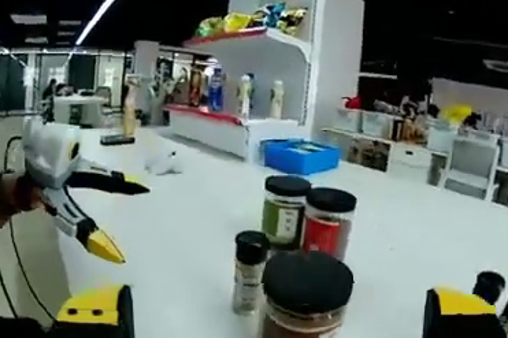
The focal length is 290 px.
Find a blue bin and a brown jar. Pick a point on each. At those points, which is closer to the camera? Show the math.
Blue bin: at (304, 156), depth ~ 101.7 cm
Brown jar: at (303, 314), depth ~ 21.0 cm
Depths: 21.0 < 101.7
Closer to the camera: brown jar
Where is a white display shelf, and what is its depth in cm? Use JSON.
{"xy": [266, 37], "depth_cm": 112.0}
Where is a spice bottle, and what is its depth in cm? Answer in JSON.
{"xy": [251, 271], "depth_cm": 31.7}
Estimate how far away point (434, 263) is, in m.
0.481
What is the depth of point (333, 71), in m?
3.266
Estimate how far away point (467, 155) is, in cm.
200.7
